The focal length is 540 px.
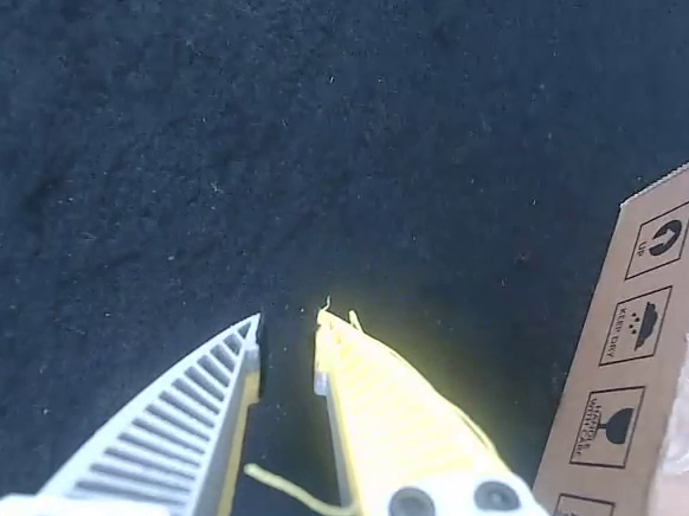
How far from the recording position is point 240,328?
12.4 cm

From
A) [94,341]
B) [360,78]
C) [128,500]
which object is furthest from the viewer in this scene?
[360,78]

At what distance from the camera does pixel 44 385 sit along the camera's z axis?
14.2cm

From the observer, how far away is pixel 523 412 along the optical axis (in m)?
0.172

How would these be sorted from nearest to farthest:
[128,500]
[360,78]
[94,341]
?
[128,500], [94,341], [360,78]

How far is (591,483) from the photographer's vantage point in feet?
0.454

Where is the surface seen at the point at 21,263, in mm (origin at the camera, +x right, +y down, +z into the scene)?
(-90, 1, 148)

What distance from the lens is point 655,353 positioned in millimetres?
142

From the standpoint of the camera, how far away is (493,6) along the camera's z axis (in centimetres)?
22.4

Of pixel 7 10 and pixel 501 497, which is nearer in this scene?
pixel 501 497

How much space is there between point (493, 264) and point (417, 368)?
0.047 meters

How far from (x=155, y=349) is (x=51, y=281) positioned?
35mm

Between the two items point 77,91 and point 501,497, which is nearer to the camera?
point 501,497

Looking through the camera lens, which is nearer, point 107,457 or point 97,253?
point 107,457

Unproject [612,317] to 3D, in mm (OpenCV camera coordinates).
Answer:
(83, 19, 171)

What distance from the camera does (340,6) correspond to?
0.664 ft

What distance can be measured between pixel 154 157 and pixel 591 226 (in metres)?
0.154

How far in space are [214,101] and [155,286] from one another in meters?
0.065

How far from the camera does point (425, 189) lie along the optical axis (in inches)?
7.44

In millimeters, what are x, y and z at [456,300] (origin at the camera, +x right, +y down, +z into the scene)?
(37, 14, 179)

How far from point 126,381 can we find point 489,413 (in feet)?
0.356

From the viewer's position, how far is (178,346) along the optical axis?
0.153 m

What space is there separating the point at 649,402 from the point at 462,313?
0.194 ft
